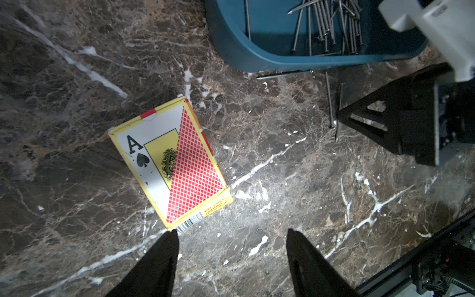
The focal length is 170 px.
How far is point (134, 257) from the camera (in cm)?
16.0
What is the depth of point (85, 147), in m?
0.141
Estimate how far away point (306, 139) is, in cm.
21.5
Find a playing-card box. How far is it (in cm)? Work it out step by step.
Location: (160, 142)
Endpoints: (146, 112), (199, 219)
Span in pixels = sqrt((199 - 146)**2 + (219 - 112)**2) = 119 px
Actual span ~ 10.2 cm
Depth = focal length * actual span / span in pixels = 170 * 10.2 / 119 = 14.6 cm
